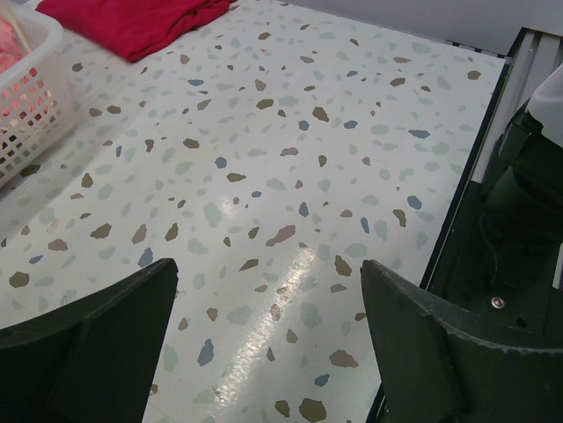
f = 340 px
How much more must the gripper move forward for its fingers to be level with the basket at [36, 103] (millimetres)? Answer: It's 221 mm.
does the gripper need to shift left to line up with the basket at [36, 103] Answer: Yes
